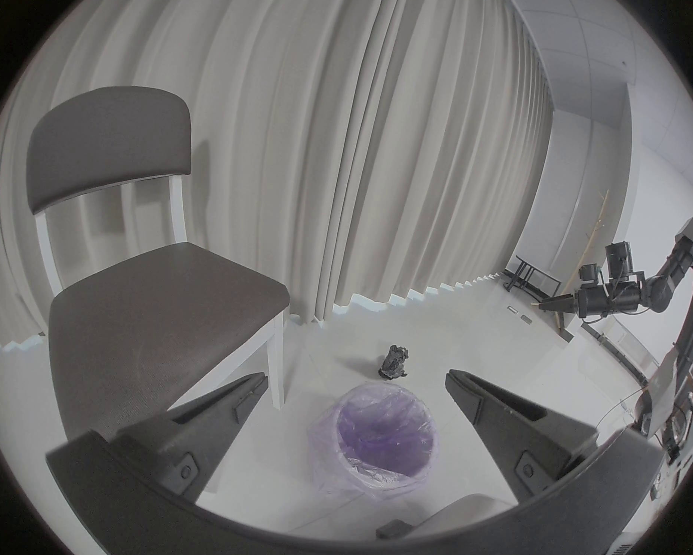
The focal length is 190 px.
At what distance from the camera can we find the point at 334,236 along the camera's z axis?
0.694 m

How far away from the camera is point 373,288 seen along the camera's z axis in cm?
107.0

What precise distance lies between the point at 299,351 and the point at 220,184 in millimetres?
639

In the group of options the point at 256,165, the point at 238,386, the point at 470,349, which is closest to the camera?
the point at 238,386

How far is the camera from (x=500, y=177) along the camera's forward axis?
46.55 inches

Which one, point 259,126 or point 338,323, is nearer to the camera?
point 259,126

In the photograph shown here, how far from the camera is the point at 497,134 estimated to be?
91.0 centimetres

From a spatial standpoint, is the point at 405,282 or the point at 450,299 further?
the point at 450,299

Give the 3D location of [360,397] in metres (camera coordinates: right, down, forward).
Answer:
(0.029, 0.258, 0.376)

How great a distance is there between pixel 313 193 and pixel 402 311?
0.842 metres

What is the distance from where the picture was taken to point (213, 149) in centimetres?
40.6

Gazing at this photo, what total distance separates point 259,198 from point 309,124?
0.957 ft

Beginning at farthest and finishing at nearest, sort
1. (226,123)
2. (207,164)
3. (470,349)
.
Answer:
(470,349) > (207,164) > (226,123)

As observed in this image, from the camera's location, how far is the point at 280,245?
0.624m

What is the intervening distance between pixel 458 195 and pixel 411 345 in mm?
886

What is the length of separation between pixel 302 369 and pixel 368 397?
0.353 meters

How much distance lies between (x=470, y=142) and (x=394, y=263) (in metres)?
0.846

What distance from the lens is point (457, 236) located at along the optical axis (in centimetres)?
123.0

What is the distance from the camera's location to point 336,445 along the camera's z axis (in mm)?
279

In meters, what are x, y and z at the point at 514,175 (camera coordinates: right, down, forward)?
(1.438, -0.888, 1.213)

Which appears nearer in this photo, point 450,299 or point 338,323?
point 338,323

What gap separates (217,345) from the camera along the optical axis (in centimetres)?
19.3

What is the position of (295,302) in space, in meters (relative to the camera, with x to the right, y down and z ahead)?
(-0.221, 0.110, 0.827)
